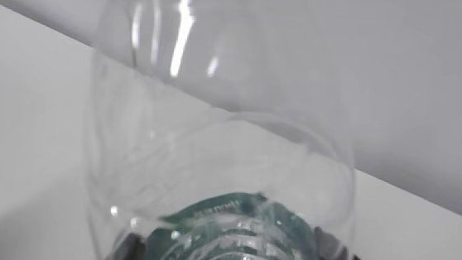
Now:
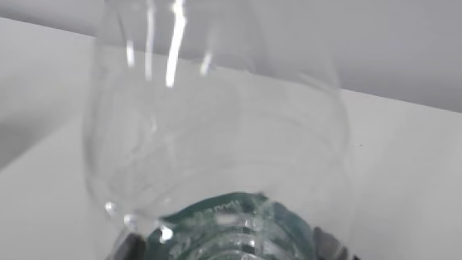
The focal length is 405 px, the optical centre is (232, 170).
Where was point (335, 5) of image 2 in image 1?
[335, 79]
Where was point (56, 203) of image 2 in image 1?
[78, 220]
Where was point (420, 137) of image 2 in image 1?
[388, 205]
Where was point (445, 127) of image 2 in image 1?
[409, 200]
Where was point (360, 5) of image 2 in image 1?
[356, 85]
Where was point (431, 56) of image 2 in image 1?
[407, 137]
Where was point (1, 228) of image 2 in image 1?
[29, 237]
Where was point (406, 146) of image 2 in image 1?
[376, 212]
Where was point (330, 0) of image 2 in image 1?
[332, 74]
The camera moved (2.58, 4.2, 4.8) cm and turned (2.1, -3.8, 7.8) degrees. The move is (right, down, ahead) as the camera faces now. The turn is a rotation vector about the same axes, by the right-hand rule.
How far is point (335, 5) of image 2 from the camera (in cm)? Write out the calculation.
In image 1: (335, 79)
Lens distortion: small
Without the rotation = (335, 79) rotated by (-2.1, 3.8, -7.8) degrees = (351, 78)
Parallax in y = 78 - 5 = 73 px
Pixels from centre = 78 - 170 = -92 px
Depth = (focal length * move down - pixels from centre * move ahead) / parallax = (405 * 4.2 - (-92) * 4.8) / 73 = (1701 - (-441.6)) / 73 = 2142.6 / 73 = 29.4 cm
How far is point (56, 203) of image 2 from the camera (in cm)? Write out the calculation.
In image 1: (78, 220)
Lens distortion: small
Without the rotation = (78, 220) rotated by (-2.1, 3.8, -7.8) degrees = (116, 252)
Parallax in x = 116 - 56 = 60 px
Pixels from centre = 116 - 232 = -116 px
Depth = (focal length * move right - pixels from centre * move ahead) / parallax = (405 * 2.58 - (-116) * 4.8) / 60 = (1044.9 - (-556.8)) / 60 = 1601.7 / 60 = 26.7 cm
